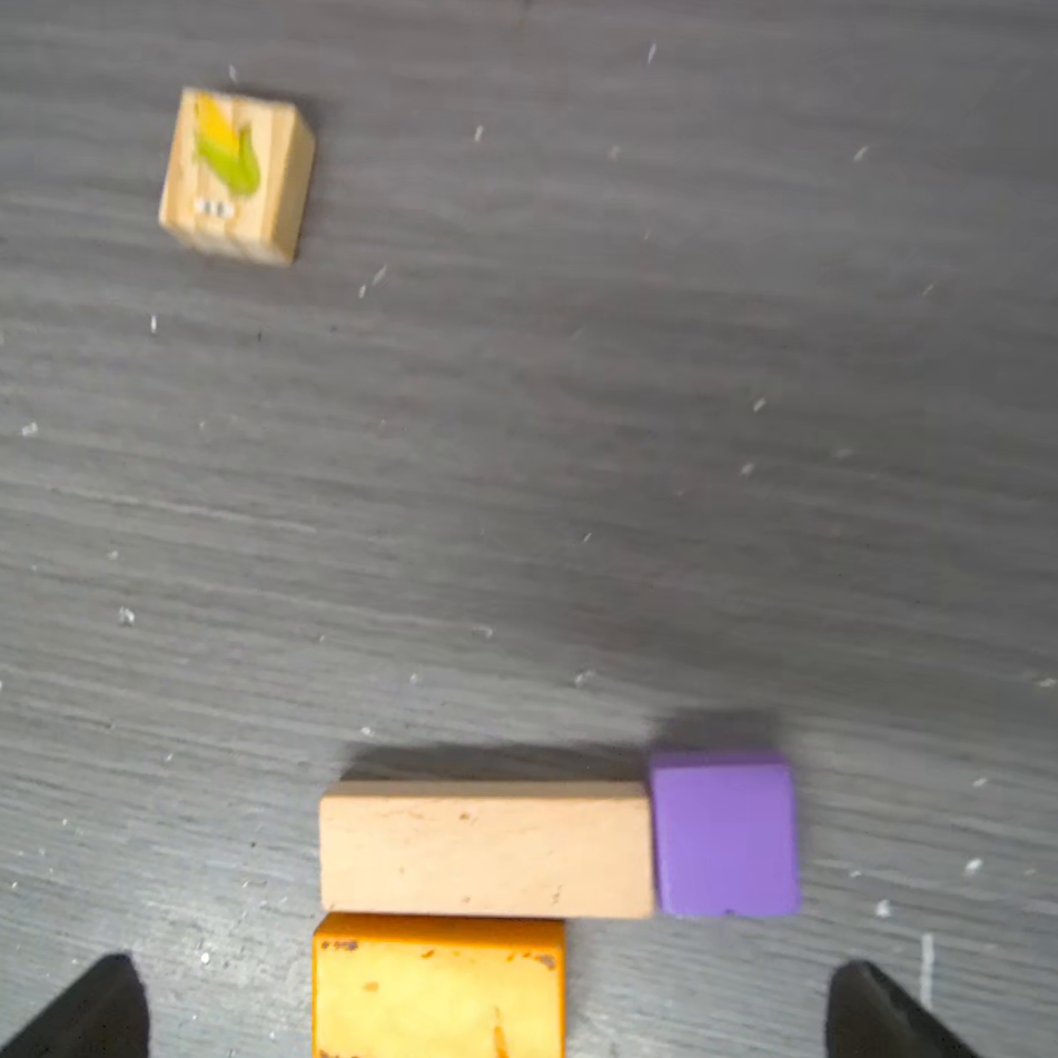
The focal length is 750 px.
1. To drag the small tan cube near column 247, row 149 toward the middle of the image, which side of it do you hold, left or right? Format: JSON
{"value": "right"}
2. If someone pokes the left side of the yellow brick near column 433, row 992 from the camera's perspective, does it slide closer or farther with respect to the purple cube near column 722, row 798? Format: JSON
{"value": "closer"}
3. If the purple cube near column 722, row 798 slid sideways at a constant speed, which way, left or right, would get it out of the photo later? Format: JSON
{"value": "left"}
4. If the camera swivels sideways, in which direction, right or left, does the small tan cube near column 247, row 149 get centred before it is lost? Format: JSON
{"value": "left"}
